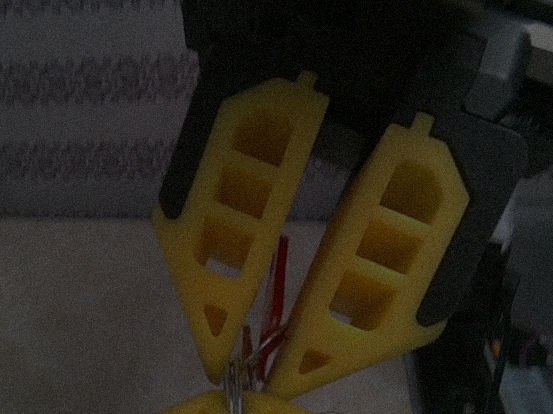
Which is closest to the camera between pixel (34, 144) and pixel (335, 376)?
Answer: Pixel (335, 376).
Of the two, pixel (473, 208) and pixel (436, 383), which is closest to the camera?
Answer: Pixel (473, 208).
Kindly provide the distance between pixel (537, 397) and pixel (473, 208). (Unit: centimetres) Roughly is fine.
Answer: 47 centimetres.
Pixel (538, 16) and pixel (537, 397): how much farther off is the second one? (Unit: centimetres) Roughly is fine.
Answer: 37 centimetres.
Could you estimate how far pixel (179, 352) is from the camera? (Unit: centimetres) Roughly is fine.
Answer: 53 centimetres.
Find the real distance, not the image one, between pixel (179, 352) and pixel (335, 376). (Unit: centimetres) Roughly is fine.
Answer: 47 centimetres.
